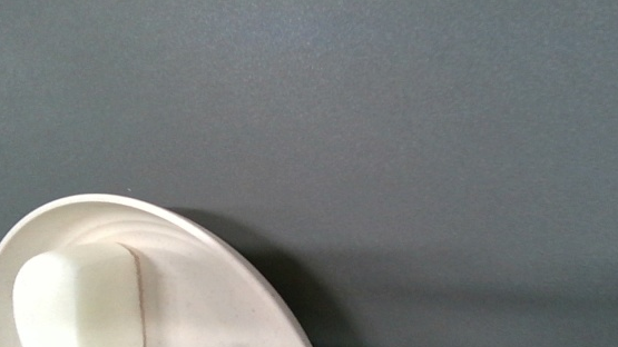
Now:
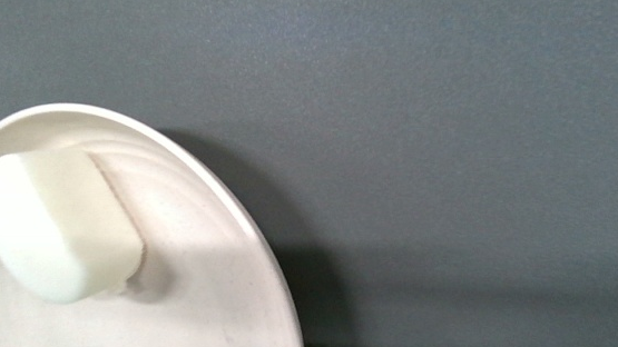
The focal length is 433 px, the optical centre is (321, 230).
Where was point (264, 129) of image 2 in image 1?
[268, 135]
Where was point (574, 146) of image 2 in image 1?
[575, 153]
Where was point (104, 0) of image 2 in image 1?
[110, 7]
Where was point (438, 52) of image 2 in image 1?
[440, 60]
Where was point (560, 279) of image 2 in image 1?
[562, 285]
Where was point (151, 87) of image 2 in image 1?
[157, 93]
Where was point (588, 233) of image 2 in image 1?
[589, 239]
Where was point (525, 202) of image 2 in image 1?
[526, 209]
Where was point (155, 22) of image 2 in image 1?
[160, 29]
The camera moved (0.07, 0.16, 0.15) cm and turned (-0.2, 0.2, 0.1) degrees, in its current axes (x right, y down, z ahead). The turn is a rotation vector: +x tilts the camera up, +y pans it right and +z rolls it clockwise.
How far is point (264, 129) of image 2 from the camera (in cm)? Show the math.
In image 1: (268, 135)
Lens distortion: small
With the camera's turn undone = (268, 135) rotated by (0.2, -0.2, -0.1) degrees = (266, 133)
Disparity in y = 133 - 129 = 4 px, too small to triangulate
Estimated depth ≈ 16.3 cm
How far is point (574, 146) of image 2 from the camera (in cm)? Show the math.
In image 1: (575, 153)
Lens distortion: small
With the camera's turn undone = (575, 153) rotated by (0.2, -0.2, -0.1) degrees = (573, 151)
Disparity in y = 151 - 146 = 5 px, too small to triangulate
Estimated depth ≈ 13.0 cm
